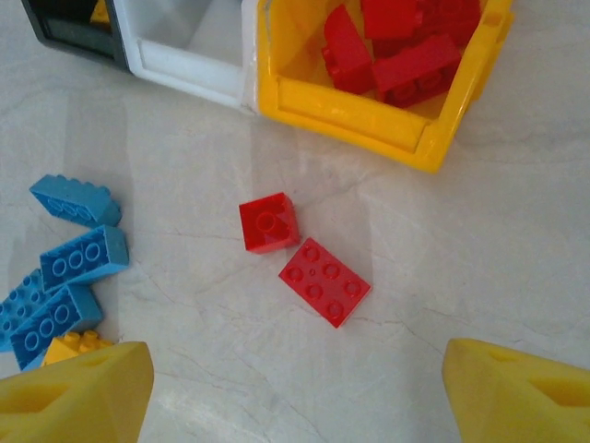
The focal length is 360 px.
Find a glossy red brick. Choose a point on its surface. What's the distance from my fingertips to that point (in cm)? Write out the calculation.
Where the fingertips would meet: pixel (296, 359), depth ~ 9.3 cm
Glossy red brick: pixel (347, 57), depth ~ 22.6 cm
Forward = object depth - fingertip depth = 22.6 - 9.3 = 13.3 cm
Right of the fingertips ~ 3.4 cm
Down from the fingertips ~ -13.9 cm
Straight-line distance = sqrt(forward**2 + right**2 + down**2) = sqrt(13.3**2 + 3.4**2 + (-13.9)**2) = 19.5 cm
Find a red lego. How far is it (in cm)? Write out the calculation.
Location: (314, 272)
Edge pixels: (293, 257), (354, 307)
Apparent span = sqrt((354 - 293)**2 + (307 - 257)**2) = 79 px
True span ~ 4.7 cm
Distance from the camera = focal length * true span / apparent span = 360 * 4.7 / 79 = 21.4 cm
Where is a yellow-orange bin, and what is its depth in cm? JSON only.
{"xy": [298, 96], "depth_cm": 22.0}
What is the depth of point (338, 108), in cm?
21.1
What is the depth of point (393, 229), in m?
0.228
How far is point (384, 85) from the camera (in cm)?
21.5
